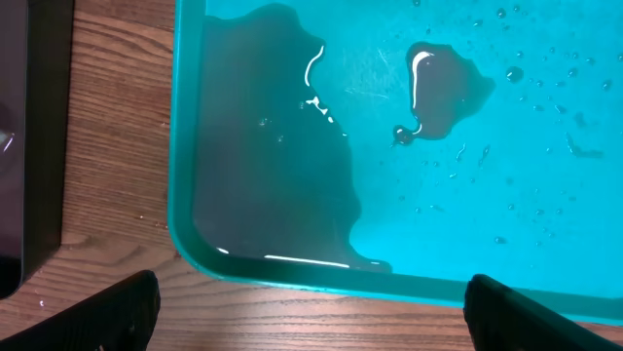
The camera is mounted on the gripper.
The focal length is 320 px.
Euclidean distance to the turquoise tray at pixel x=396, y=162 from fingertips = 15.9cm
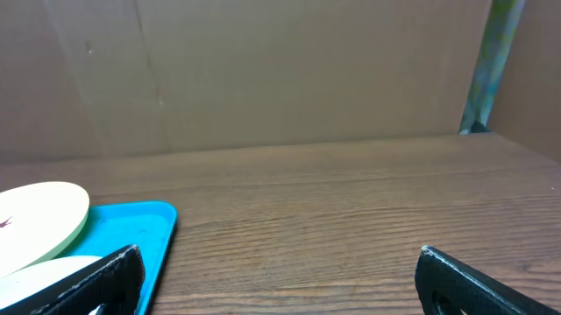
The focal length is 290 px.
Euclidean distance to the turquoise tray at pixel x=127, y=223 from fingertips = 38.1cm
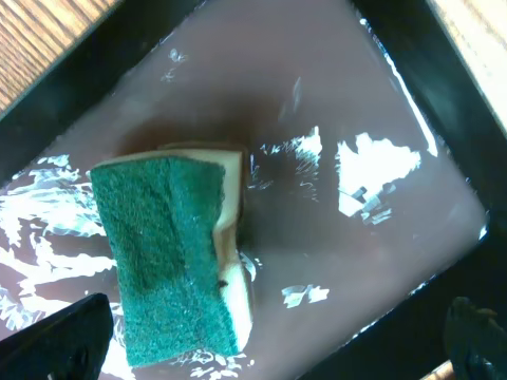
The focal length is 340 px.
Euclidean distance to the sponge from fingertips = 5.5cm
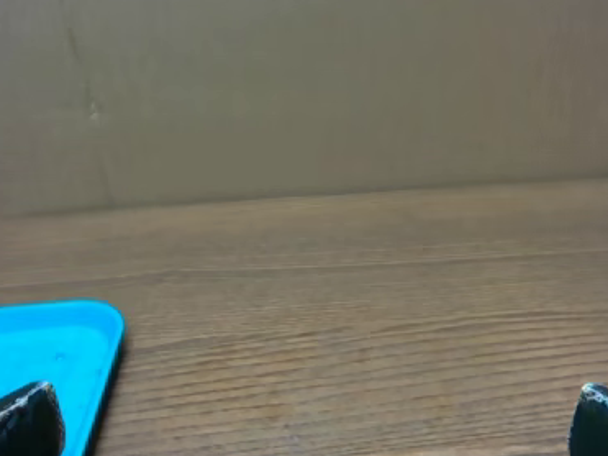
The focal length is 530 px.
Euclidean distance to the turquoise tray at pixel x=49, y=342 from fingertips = 37.3cm
